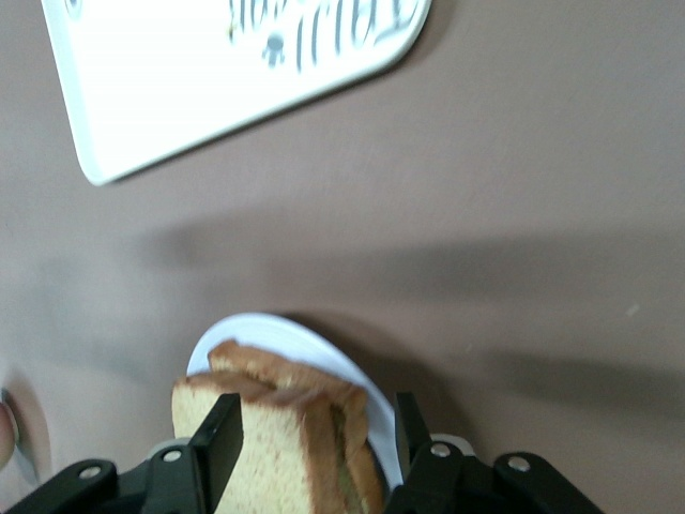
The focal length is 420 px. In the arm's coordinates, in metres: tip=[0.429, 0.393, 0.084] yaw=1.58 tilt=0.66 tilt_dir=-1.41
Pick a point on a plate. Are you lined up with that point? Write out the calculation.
Plate: at (272, 332)
Spot straight below the gripper: (418, 339)
Error right in the picture ≈ -0.079 m
Error up in the picture ≈ -0.002 m
Picture right, in the arm's axes = (cos(yaw), sin(yaw)) = (cos(1.58), sin(1.58)) = (-0.009, 1.000)
Picture up, in the arm's axes = (-sin(yaw), cos(yaw)) = (-1.000, -0.009)
Move = error right × picture right + error up × picture up = -0.079 × (-0.009, 1.000) + (-0.002) × (-1.000, -0.009) = (0.003, -0.079) m
New position = tip + move = (0.429, 0.393) + (0.003, -0.079) = (0.432, 0.314) m
Distance to move = √(0.003² + (-0.079)²) = 0.079 m
Lined up (within 0.02 m)? 0.079 ≥ 0.02, so no
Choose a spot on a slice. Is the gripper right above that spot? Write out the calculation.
Slice: at (286, 471)
Spot straight below the gripper: (418, 339)
Error right in the picture ≈ -0.040 m
Error up in the picture ≈ -0.060 m
Picture right, in the arm's axes = (cos(yaw), sin(yaw)) = (cos(1.58), sin(1.58)) = (-0.009, 1.000)
Picture up, in the arm's axes = (-sin(yaw), cos(yaw)) = (-1.000, -0.009)
Move = error right × picture right + error up × picture up = -0.040 × (-0.009, 1.000) + (-0.060) × (-1.000, -0.009) = (0.060, -0.039) m
New position = tip + move = (0.429, 0.393) + (0.060, -0.039) = (0.489, 0.354) m
Distance to move = √(0.060² + (-0.039)²) = 0.072 m
Lined up (within 0.02 m)? 0.072 ≥ 0.02, so no
